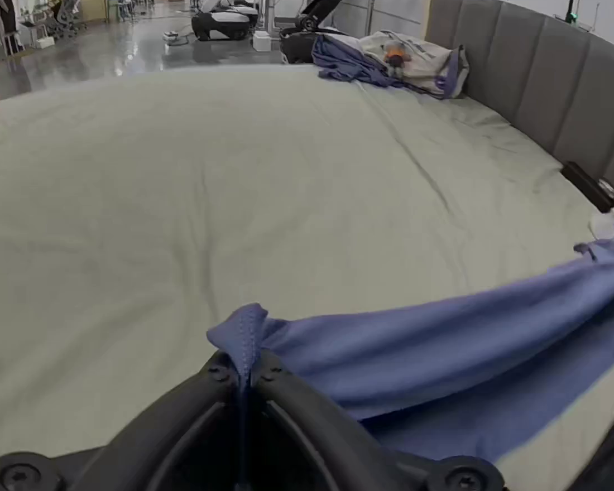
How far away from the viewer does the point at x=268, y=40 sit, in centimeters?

Around 286.7 centimeters

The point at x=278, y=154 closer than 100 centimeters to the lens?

Yes

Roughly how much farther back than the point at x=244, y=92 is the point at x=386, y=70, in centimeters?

Around 20.9 centimeters

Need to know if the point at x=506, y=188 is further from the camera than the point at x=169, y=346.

Yes

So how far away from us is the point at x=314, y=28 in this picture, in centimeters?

Around 221.3 centimeters

